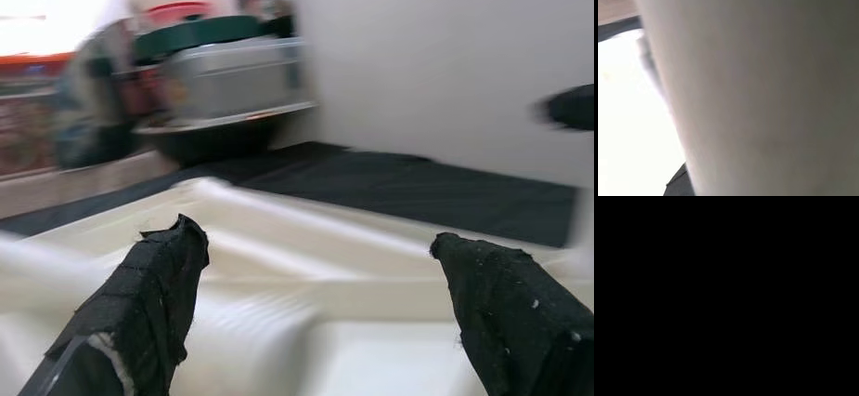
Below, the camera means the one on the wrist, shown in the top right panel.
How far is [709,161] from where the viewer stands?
0.058 metres

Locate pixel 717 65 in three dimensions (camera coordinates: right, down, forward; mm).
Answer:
(-2, -5, 46)

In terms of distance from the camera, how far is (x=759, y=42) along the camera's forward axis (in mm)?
41

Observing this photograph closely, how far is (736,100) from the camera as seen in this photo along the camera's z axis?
1.85 inches

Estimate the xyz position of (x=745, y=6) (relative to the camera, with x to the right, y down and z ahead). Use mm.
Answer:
(3, -14, 40)

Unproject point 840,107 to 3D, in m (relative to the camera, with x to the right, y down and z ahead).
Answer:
(0.019, 0.002, 0.044)

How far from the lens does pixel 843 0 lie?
0.037 meters

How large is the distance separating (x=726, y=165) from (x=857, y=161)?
25 mm

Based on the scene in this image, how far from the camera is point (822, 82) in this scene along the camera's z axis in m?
0.042

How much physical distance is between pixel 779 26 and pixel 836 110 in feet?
0.056

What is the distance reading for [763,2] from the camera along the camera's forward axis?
39 millimetres

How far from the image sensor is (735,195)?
5.8 cm

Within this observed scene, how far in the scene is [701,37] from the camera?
1.78 inches

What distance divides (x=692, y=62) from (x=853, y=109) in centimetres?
2.9

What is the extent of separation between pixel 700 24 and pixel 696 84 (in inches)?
0.44

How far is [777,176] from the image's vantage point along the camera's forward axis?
0.053 metres
